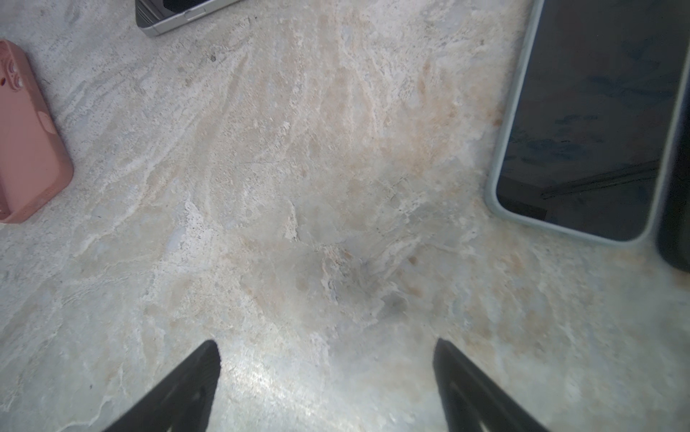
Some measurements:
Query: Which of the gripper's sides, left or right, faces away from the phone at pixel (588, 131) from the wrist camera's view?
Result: Left.
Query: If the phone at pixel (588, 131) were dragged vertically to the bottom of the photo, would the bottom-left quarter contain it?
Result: No.
